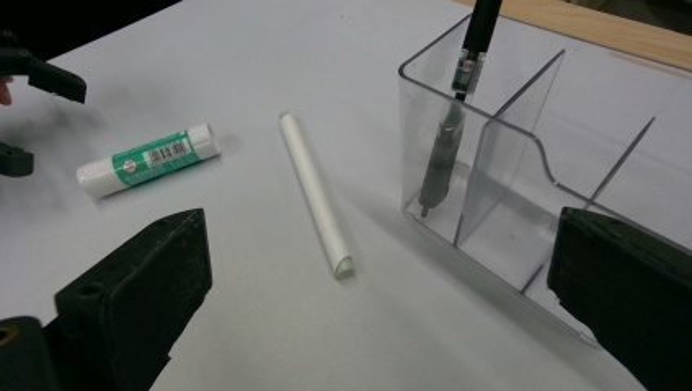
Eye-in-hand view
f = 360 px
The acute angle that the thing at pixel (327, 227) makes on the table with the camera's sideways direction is 70°.
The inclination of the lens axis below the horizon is 53°.
